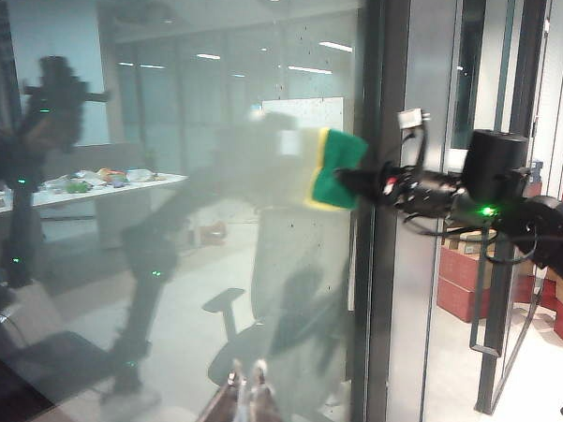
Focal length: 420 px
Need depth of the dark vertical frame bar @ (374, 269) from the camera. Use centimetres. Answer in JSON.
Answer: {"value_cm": 79}
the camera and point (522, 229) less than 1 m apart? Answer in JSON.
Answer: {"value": true}
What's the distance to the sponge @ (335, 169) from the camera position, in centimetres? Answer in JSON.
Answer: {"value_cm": 59}
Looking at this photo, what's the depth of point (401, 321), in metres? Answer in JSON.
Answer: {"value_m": 0.82}
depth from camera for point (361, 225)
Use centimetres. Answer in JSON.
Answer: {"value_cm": 78}
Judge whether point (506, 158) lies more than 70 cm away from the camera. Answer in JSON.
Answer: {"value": false}
